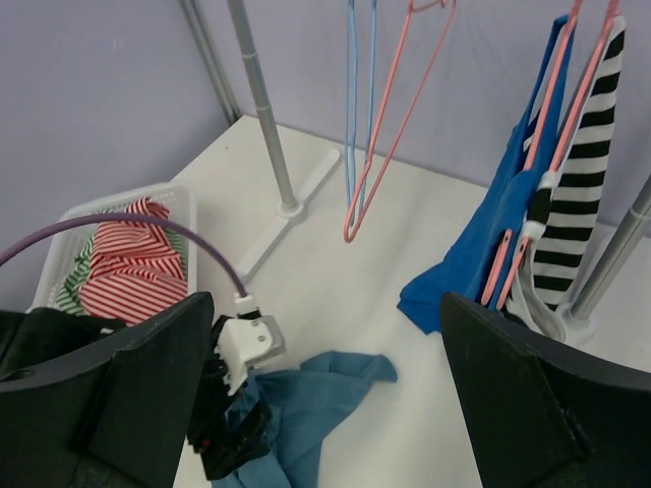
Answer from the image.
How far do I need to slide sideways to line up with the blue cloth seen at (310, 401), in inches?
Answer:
Left: 0.9 in
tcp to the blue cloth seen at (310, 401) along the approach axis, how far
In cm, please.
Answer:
11.1 cm
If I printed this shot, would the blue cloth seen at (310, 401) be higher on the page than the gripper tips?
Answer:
No
